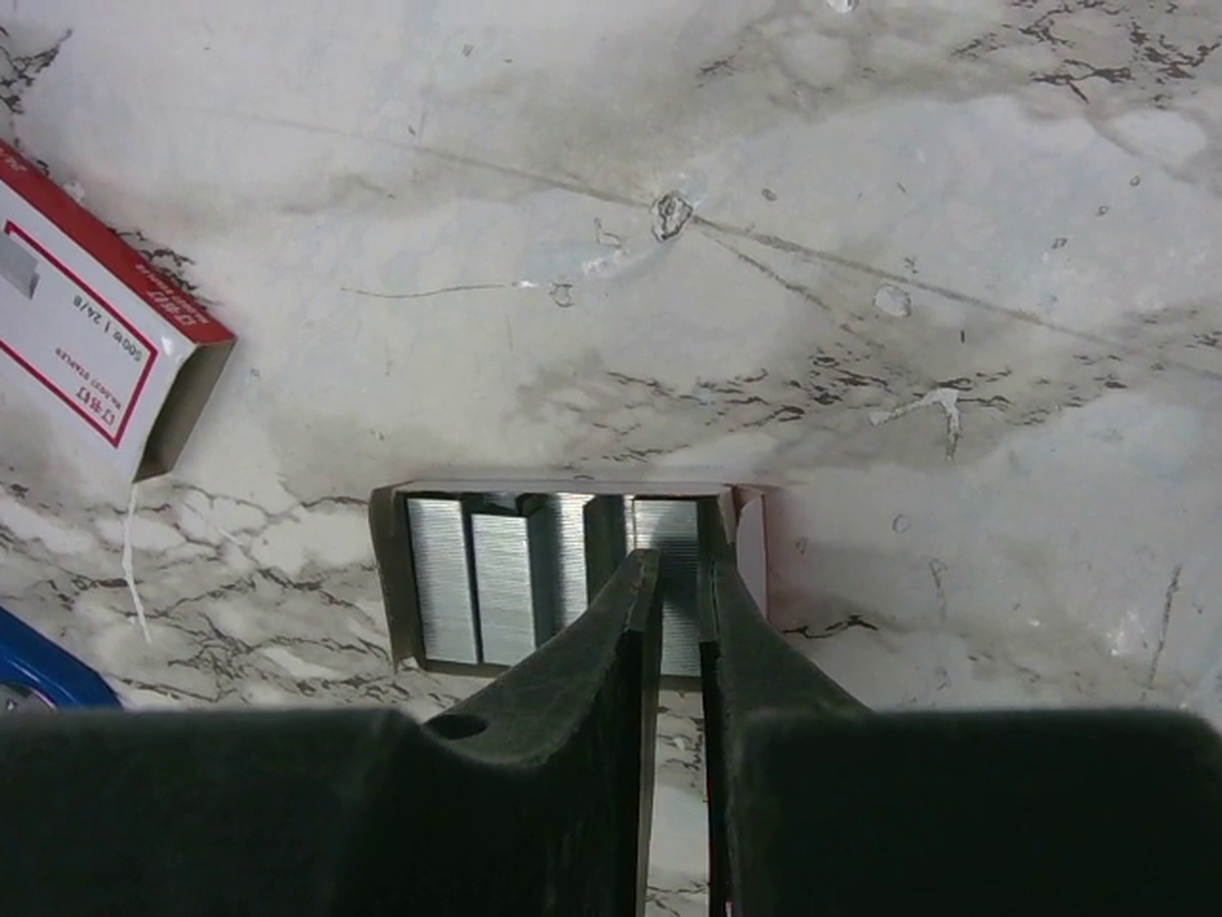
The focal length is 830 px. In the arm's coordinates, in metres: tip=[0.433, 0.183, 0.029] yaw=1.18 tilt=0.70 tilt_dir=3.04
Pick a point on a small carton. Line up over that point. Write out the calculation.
Small carton: at (39, 287)
Spot straight below the gripper: (702, 549)
Offset right in the picture ≈ -0.137 m
Offset up in the picture ≈ 0.052 m
Picture right, in the arm's axes = (cos(yaw), sin(yaw)) = (cos(1.18), sin(1.18)) = (0.381, 0.925)
Picture up, in the arm's axes = (-sin(yaw), cos(yaw)) = (-0.925, 0.381)
Move = offset right · picture right + offset up · picture up = -0.137 · (0.381, 0.925) + 0.052 · (-0.925, 0.381) = (-0.100, -0.107) m
Goal = tip + move = (0.433, 0.183) + (-0.100, -0.107) = (0.333, 0.076) m
Distance to move = √((-0.100)² + (-0.107)²) = 0.146 m
Lined up already (within 0.02 m)? 0.146 ≥ 0.02, so no
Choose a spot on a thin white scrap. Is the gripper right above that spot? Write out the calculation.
Thin white scrap: at (944, 396)
Spot straight below the gripper: (702, 549)
Offset right in the picture ≈ 0.044 m
Offset up in the picture ≈ 0.031 m
Picture right, in the arm's axes = (cos(yaw), sin(yaw)) = (cos(1.18), sin(1.18)) = (0.381, 0.925)
Picture up, in the arm's axes = (-sin(yaw), cos(yaw)) = (-0.925, 0.381)
Move = offset right · picture right + offset up · picture up = 0.044 · (0.381, 0.925) + 0.031 · (-0.925, 0.381) = (-0.012, 0.053) m
Goal = tip + move = (0.433, 0.183) + (-0.012, 0.053) = (0.421, 0.236) m
Distance to move = √((-0.012)² + 0.053²) = 0.054 m
Lined up (within 0.02 m)? 0.054 ≥ 0.02, so no
